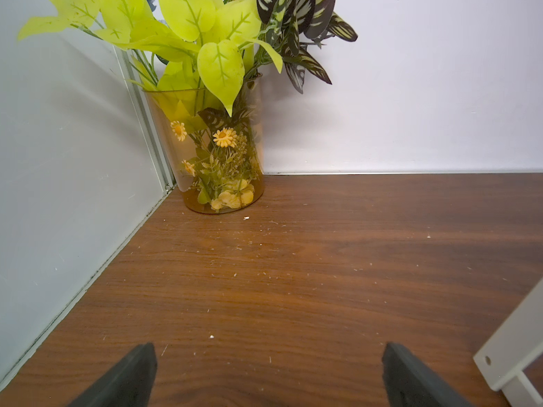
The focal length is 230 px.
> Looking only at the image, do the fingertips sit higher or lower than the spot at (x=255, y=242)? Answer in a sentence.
In the image, the fingertips appear lower than the spot at (x=255, y=242).
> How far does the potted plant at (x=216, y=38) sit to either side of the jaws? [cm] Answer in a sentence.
The arm's lateral step to align the jaws with the potted plant at (x=216, y=38) is 4.7 cm to the left.
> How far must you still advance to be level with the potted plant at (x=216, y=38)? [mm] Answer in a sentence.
Along the tool axis, the potted plant at (x=216, y=38) sits beyond the tool tip by 230 mm.
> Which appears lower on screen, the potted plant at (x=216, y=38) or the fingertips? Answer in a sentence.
The fingertips are lower in the image.
